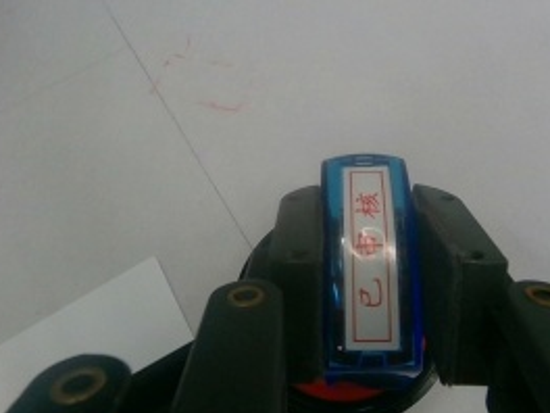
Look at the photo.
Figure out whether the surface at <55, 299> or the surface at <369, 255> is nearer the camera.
surface at <369, 255>
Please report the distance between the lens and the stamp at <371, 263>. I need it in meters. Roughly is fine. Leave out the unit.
0.08
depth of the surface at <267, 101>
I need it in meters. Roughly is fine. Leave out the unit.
0.19
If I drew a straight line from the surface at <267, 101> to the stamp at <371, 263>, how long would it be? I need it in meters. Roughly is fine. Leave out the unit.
0.12
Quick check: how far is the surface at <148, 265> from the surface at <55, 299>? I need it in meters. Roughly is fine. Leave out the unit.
0.03
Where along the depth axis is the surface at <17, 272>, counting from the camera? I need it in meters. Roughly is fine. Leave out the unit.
0.18
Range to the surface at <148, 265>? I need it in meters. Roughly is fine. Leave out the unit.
0.17
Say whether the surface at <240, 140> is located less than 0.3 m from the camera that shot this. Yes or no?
Yes.
